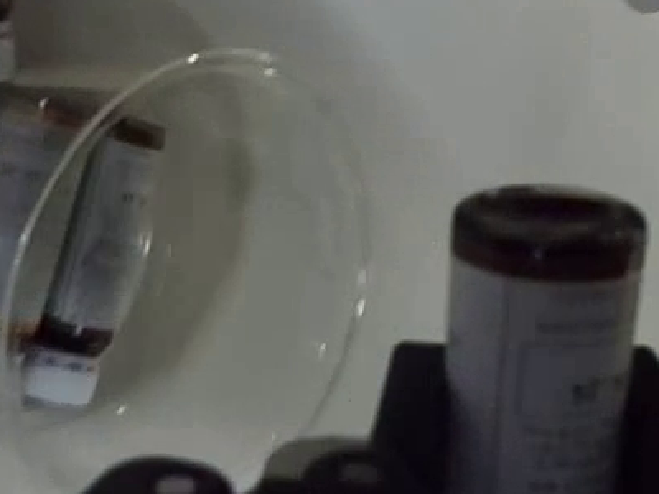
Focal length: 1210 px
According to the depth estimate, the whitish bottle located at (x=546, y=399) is 14.3 cm from the camera.
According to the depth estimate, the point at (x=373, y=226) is 44.6 cm from the camera.
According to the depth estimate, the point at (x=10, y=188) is 29.4 cm from the camera.
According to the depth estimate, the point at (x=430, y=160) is 46.5 cm from the camera.
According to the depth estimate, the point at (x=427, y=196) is 46.8 cm from the camera.
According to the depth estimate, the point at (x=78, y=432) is 35.2 cm from the camera.
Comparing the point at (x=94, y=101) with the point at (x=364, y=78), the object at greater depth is the point at (x=364, y=78).
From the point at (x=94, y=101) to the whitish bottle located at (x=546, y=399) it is 20.8 cm.
